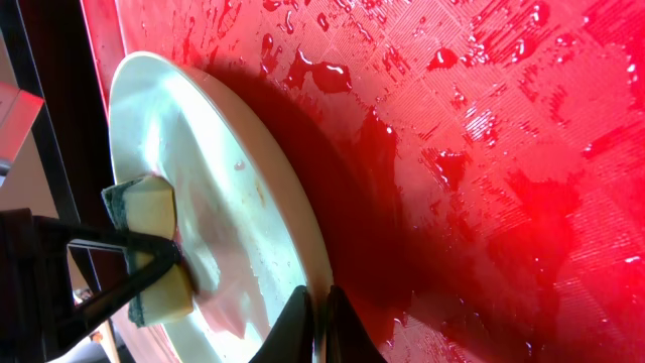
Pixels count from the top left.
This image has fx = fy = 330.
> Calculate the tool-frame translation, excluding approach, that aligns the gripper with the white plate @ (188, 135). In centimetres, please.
5.9 centimetres left, 2.8 centimetres up
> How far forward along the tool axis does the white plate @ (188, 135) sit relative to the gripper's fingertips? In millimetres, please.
around 70 millimetres
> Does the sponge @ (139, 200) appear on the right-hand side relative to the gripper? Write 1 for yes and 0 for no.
0
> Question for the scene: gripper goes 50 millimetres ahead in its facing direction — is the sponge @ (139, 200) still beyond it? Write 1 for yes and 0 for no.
1
